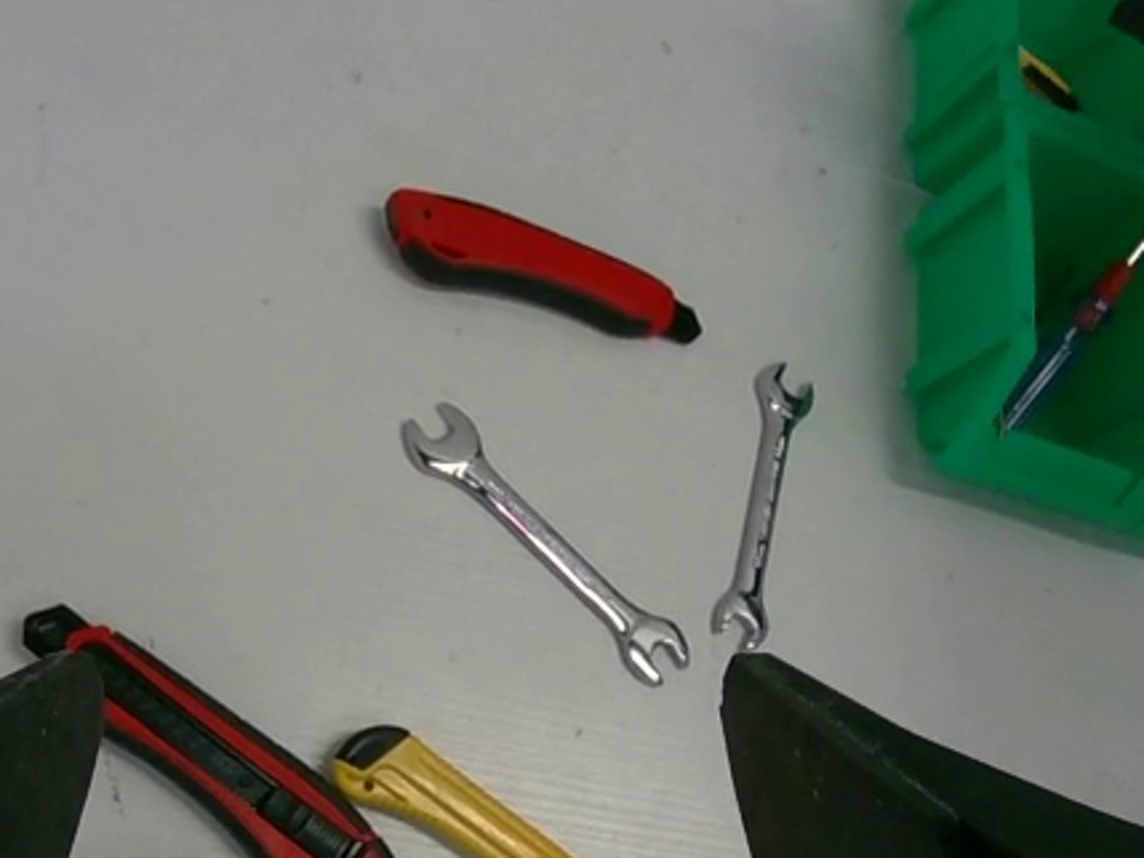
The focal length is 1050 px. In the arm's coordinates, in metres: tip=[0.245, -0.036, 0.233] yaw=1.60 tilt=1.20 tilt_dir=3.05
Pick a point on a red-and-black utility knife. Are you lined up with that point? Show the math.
Red-and-black utility knife: at (302, 832)
Where the gripper would land, going straight down: (238, 795)
Offset right in the image ≈ 0.023 m
Offset up in the image ≈ -0.012 m
Image right, in the arm's axes = (cos(yaw), sin(yaw)) = (cos(1.60), sin(1.60)) = (-0.029, 1.000)
Image up, in the arm's axes = (-sin(yaw), cos(yaw)) = (-1.000, -0.029)
Move = offset right · image right + offset up · image up = 0.023 · (-0.029, 1.000) + (-0.012) · (-1.000, -0.029) = (0.011, 0.023) m
Goal = tip + move = (0.245, -0.036) + (0.011, 0.023) = (0.256, -0.013) m
Length of the move = √(0.011² + 0.023²) = 0.025 m
Lined up (within 0.02 m)? 0.025 ≥ 0.02, so no
